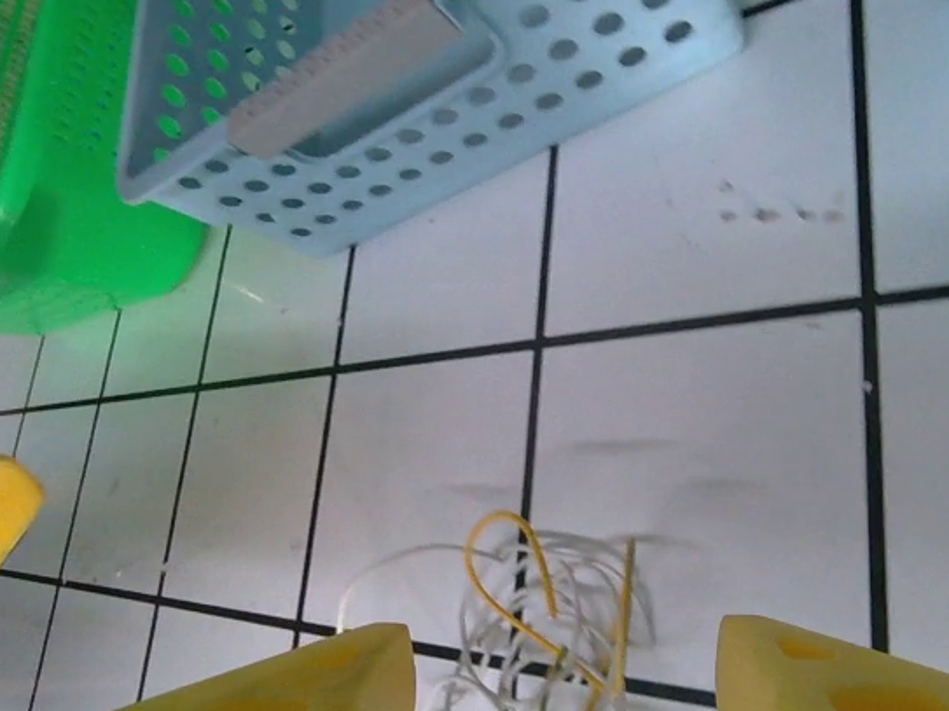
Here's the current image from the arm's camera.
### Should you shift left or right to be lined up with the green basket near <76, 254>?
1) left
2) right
1

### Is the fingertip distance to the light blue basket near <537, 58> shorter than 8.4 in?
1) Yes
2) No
1

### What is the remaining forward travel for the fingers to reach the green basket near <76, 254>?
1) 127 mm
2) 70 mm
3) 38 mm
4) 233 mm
4

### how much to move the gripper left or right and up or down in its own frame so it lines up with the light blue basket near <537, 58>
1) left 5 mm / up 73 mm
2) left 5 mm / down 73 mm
1

